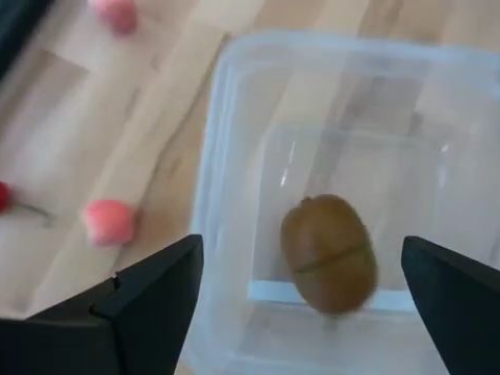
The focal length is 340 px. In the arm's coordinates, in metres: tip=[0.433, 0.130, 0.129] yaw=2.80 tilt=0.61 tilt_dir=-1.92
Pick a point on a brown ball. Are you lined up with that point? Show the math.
Brown ball: pixel (328, 253)
Going straight down, the gripper lands at: (292, 261)
Gap right in the picture ~ 0.018 m
Gap up in the picture ~ 0.003 m
Picture right, in the arm's axes = (cos(yaw), sin(yaw)) = (cos(2.80), sin(2.80)) = (-0.942, 0.335)
Picture up, in the arm's axes = (-sin(yaw), cos(yaw)) = (-0.335, -0.942)
Move = gap right * picture right + gap up * picture up = 0.018 * (-0.942, 0.335) + 0.003 * (-0.335, -0.942) = (-0.018, 0.003) m
New position = tip + move = (0.433, 0.130) + (-0.018, 0.003) = (0.415, 0.133) m
Length of the move = sqrt((-0.018)**2 + 0.003**2) = 0.018 m
Lined up (within 0.02 m)? 0.018 < 0.02, so yes
